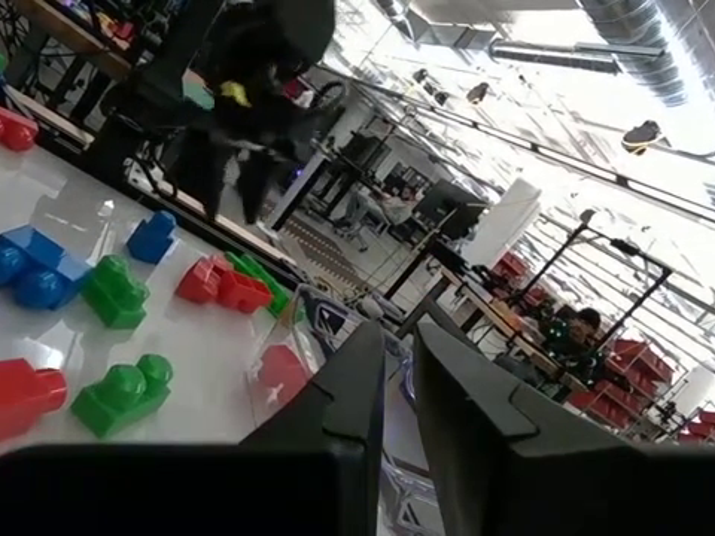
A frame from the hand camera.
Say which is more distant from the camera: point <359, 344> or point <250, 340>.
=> point <250, 340>
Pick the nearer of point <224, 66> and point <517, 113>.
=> point <224, 66>
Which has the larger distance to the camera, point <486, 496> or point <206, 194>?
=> point <206, 194>
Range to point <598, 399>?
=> about 355.0 cm
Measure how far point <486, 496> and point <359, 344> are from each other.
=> about 3.5 cm
